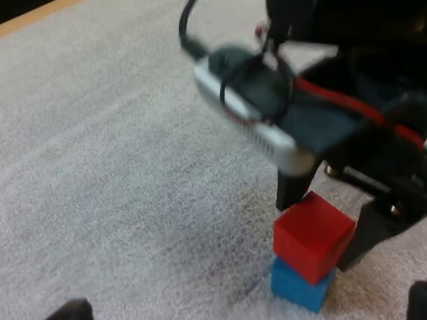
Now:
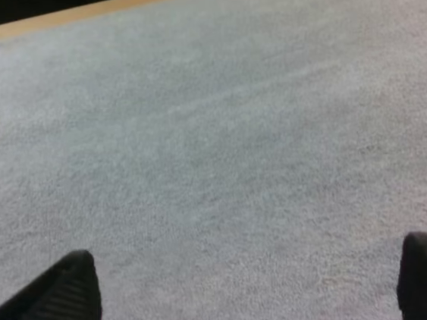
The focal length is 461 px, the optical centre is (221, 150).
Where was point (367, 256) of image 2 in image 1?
[213, 272]
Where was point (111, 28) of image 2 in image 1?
out of view
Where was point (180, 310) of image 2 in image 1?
out of view
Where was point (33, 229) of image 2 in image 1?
out of view
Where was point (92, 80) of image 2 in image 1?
out of view
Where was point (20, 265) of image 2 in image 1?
out of view
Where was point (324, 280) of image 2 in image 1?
[180, 310]
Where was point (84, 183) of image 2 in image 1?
out of view
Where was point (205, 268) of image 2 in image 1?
out of view
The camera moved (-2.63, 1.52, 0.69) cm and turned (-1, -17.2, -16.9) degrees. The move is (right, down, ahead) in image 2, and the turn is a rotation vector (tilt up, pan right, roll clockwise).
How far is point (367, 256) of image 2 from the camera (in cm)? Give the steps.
In image 1: (213, 272)
Lens distortion: small
Without the rotation = (213, 272) rotated by (1, 17.2, 16.9) degrees = (317, 280)
Shift in x = 317 - 367 = -50 px
Pixels from centre = 317 - 221 = 96 px
Depth = (focal length · move right - pixels from centre · move ahead) / shift = (461 · (-2.63) - 96 · 0.69) / (-50) = (-1212.43 - 66.24) / (-50) = -1278.67 / (-50) = 25.6 cm
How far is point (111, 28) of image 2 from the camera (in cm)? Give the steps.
In image 1: out of view, so can't triangulate
Estimated depth ≈ 51.6 cm
